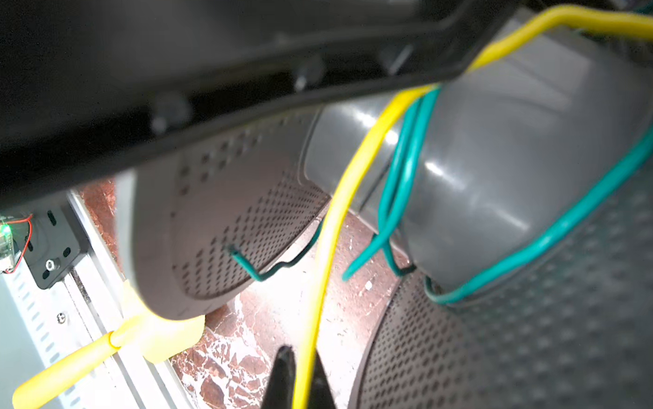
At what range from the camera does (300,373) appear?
0.246ft

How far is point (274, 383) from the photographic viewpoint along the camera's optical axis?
7.8 centimetres

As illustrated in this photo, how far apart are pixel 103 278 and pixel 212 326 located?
12.0 centimetres

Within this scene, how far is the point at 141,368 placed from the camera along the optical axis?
10.80 inches

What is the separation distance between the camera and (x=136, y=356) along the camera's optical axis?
0.902 feet

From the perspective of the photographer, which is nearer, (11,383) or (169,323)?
(169,323)

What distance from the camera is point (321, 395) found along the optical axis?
75 mm

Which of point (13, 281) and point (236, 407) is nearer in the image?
point (236, 407)

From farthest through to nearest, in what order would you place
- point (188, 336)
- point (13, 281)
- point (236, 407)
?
point (13, 281), point (236, 407), point (188, 336)

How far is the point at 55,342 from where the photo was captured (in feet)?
0.96

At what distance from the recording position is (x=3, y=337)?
309 mm

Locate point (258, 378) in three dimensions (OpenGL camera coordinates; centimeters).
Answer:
(-5.4, -12.5, -25.1)

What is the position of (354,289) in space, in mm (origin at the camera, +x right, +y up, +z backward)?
(18, -55, -230)

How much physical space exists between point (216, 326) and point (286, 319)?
0.06 meters

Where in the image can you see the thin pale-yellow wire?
[345,187]

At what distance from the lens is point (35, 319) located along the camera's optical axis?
0.30 metres

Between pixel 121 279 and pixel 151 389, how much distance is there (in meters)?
0.09

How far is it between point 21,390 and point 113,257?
0.13 m
